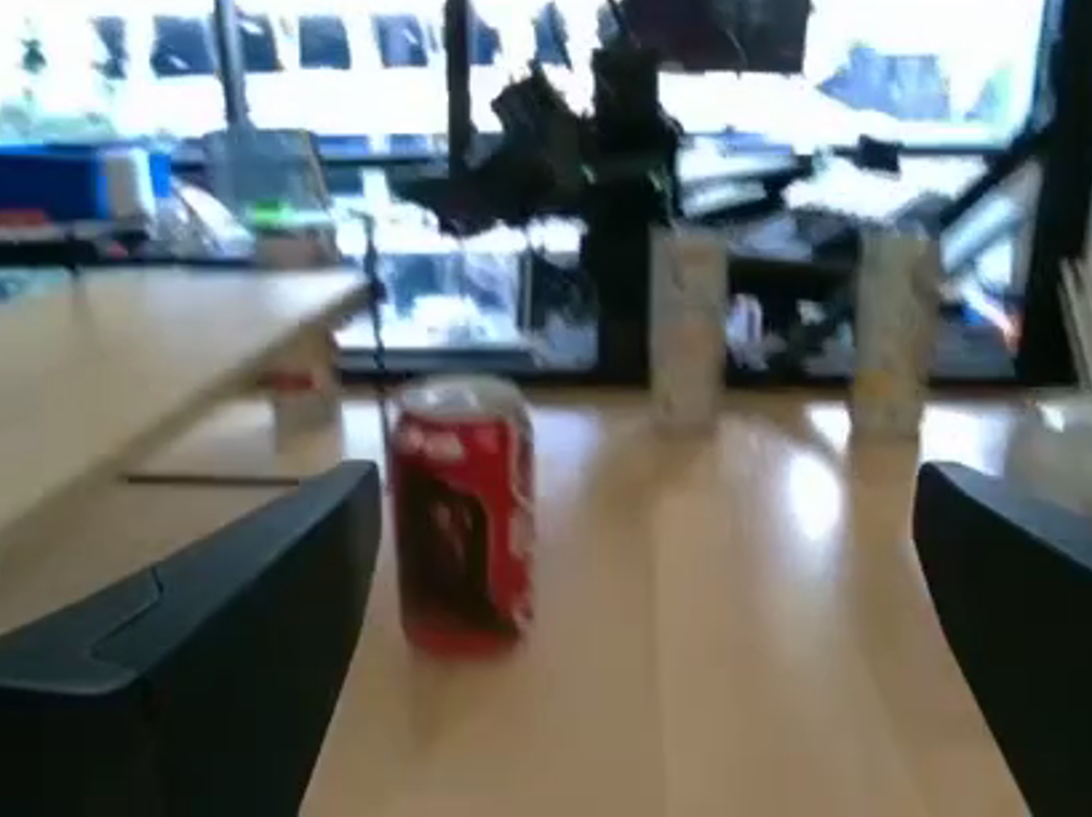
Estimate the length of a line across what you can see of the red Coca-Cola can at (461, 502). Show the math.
Physical span ≈ 12.9 cm
Endpoints: (461, 377), (461, 655)
Span in the image = 655 - 377 = 278 px
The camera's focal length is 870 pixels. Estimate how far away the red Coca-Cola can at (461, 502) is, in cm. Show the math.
Distance from the camera = focal length * physical span / span in the image = 870 * 12.9 / 278 = 40.4 cm
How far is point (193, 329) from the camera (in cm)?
42.0
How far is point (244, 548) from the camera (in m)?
0.079
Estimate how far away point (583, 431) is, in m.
0.673
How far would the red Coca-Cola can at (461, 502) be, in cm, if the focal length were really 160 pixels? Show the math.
Distance from the camera = focal length * physical span / span in the image = 160 * 12.9 / 278 = 7.4 cm
